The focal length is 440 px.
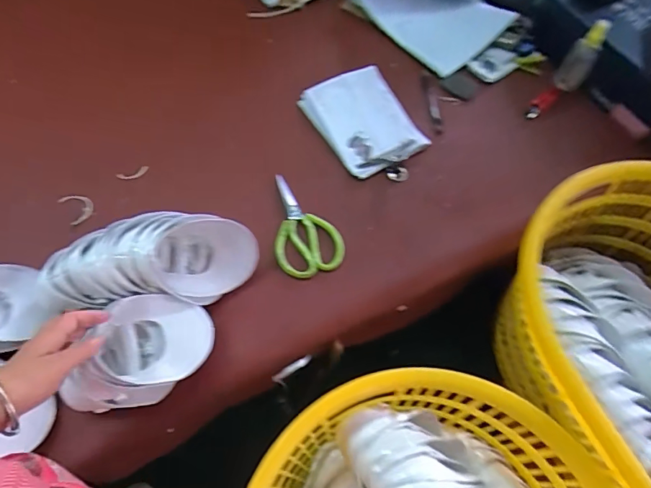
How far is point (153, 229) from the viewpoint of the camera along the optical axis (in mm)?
621

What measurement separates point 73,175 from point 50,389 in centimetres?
103.4

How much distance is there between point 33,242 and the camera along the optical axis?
131.1 centimetres

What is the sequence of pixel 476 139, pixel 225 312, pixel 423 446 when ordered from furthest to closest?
pixel 476 139 → pixel 225 312 → pixel 423 446

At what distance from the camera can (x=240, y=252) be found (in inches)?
26.22

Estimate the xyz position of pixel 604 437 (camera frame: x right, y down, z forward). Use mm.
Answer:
(351, 244, 559)

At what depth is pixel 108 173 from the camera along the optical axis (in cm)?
133.9

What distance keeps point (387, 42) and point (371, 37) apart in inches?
1.31

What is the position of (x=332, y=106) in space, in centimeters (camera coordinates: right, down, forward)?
(1.3, -25.3, 81.6)

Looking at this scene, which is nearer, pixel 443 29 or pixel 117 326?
pixel 117 326

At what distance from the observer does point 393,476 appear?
1.786 feet

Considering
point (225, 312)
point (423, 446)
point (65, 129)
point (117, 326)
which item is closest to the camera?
point (423, 446)

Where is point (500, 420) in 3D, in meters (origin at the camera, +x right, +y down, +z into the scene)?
(0.232, 0.234, 0.589)

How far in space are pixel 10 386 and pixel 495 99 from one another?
83.0cm

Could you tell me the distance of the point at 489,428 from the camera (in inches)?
24.93

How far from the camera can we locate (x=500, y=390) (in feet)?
1.847

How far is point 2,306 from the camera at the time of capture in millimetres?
645

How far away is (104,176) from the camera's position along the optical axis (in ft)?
4.395

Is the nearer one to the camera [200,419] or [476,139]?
[200,419]

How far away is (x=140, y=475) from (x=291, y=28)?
113.8 centimetres

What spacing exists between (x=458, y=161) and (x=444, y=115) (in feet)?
0.318

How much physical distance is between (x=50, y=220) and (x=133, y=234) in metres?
0.889

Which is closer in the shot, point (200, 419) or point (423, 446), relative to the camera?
point (423, 446)
